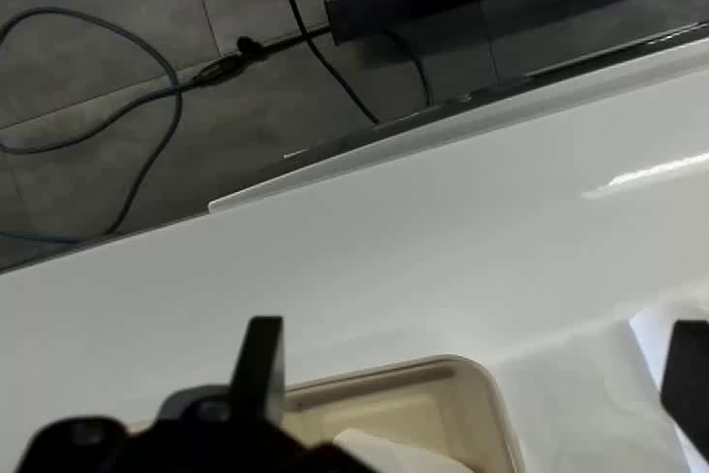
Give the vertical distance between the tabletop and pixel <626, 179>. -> 0.0 cm
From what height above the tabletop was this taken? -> 42.4 cm
